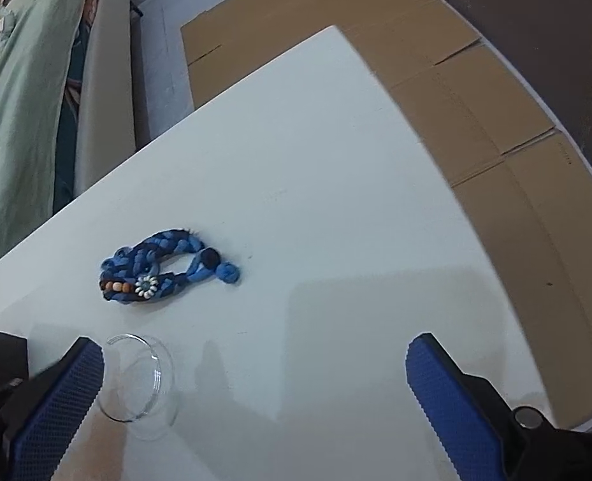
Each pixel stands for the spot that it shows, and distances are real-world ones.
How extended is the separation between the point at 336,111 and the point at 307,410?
0.159 metres

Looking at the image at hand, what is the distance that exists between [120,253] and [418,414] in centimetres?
19.9

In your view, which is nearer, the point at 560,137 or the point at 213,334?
the point at 213,334

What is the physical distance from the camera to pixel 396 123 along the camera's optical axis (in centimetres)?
19.5

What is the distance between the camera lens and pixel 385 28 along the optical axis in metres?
0.807

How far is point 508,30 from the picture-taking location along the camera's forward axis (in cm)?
58.3

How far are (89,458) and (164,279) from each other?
13.9 centimetres

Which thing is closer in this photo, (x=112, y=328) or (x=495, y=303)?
(x=495, y=303)

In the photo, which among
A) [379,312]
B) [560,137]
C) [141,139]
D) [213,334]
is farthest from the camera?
[141,139]

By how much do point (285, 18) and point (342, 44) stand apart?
87.7 cm

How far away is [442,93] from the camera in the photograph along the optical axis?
69.5 cm

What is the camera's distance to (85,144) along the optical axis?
2.191ft

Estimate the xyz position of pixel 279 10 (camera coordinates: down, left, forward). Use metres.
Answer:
(-0.654, 0.033, 0.982)

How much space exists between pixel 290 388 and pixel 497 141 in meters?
0.625

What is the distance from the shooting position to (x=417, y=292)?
16.5cm

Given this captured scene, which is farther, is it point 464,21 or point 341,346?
point 464,21

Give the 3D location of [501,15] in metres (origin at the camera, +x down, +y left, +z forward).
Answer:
(-0.408, -0.398, 0.570)

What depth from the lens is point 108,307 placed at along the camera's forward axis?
0.792ft

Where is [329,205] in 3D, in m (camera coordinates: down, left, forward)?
(-0.018, -0.017, 0.198)

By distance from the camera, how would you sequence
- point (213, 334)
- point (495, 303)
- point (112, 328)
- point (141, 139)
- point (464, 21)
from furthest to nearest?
1. point (141, 139)
2. point (464, 21)
3. point (112, 328)
4. point (213, 334)
5. point (495, 303)

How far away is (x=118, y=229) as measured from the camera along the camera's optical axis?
26.2 centimetres

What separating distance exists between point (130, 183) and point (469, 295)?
239 millimetres

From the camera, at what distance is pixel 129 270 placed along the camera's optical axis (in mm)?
226
